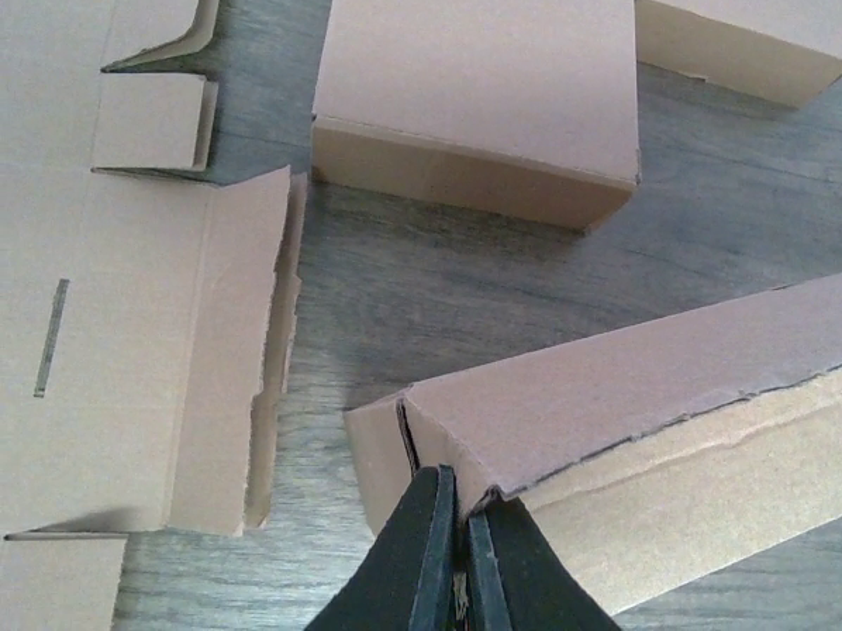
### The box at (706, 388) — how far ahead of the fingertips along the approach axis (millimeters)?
about 22 millimeters

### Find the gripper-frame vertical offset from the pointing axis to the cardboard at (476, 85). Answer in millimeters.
50 millimeters up

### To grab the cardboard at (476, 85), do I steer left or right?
right

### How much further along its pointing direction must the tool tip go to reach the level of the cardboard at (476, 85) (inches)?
about 9.8 inches

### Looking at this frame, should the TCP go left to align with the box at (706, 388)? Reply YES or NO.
NO

